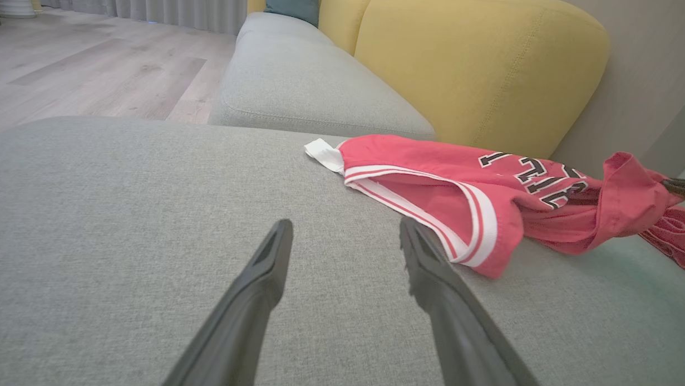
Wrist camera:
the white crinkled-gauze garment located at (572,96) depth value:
No white crinkled-gauze garment in this image.
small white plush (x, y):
Not in frame.
lens-to-pixel (99,93) distance:
48.7 inches.
garment pixel:
(462,191)
